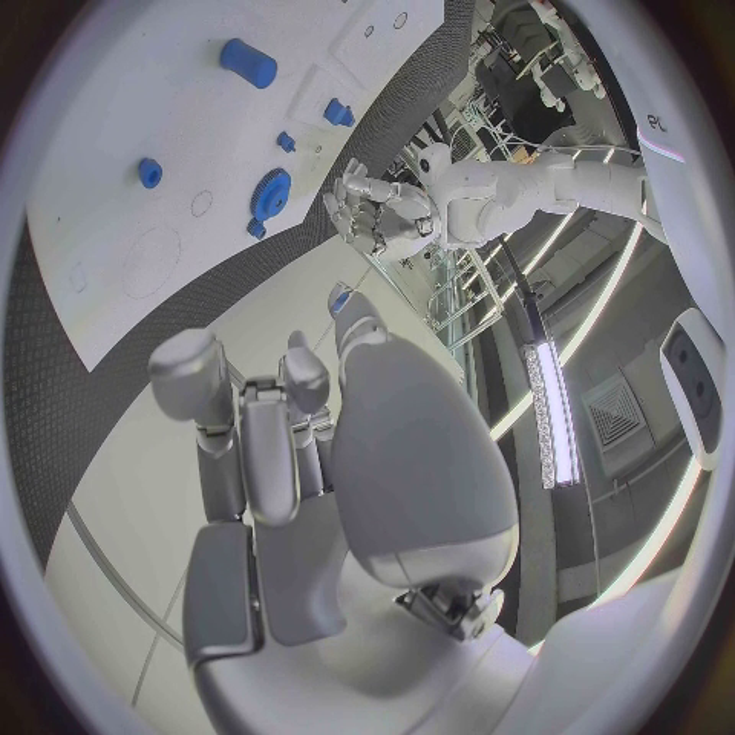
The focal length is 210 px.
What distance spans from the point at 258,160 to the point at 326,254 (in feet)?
3.116

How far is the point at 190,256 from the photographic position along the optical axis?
6.44 inches

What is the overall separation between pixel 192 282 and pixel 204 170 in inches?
4.79

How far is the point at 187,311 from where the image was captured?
0.219 metres

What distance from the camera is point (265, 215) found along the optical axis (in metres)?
0.222

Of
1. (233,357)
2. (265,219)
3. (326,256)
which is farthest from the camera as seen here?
(326,256)

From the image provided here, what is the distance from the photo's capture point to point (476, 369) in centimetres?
228.4

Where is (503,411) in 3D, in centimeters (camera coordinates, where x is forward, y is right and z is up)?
(189.2, 153.2, -38.3)

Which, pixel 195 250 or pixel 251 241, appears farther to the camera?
pixel 251 241

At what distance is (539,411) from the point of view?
461 mm

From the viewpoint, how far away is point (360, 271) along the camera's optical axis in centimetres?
112.3

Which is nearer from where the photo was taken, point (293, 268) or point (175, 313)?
point (175, 313)

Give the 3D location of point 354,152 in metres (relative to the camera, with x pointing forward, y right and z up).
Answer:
(0.305, -0.011, 0.318)

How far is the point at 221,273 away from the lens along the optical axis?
0.243 m

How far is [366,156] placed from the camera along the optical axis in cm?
36.3

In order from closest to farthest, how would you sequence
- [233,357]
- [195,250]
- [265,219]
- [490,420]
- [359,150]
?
[195,250] < [265,219] < [359,150] < [233,357] < [490,420]

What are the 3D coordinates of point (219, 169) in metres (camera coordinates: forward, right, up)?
(0.124, -0.123, 0.138)

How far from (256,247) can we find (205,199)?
159 millimetres

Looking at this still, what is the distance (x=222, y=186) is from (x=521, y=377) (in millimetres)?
2560

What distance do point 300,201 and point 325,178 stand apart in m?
0.057

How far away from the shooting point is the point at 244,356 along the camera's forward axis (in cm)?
80.4

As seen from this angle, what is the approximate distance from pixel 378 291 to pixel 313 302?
392 mm

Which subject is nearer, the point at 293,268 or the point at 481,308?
the point at 293,268
